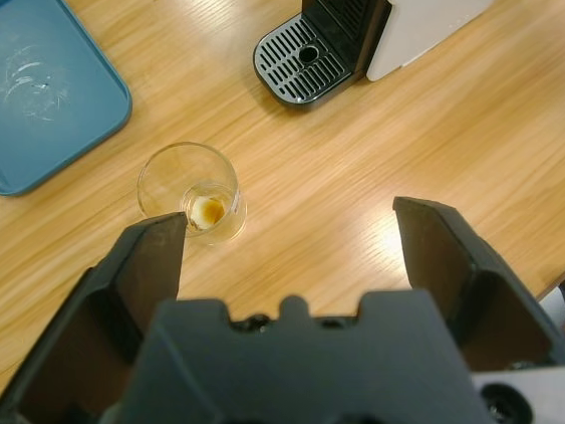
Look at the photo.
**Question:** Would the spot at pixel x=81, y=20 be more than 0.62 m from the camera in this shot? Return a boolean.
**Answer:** False

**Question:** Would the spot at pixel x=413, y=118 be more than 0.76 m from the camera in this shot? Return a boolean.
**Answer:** False

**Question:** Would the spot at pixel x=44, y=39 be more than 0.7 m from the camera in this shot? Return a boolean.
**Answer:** False

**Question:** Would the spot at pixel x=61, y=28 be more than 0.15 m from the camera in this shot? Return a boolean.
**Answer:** True

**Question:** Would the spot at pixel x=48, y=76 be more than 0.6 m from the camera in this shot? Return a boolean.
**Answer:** False

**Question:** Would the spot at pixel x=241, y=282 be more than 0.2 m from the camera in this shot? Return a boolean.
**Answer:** True

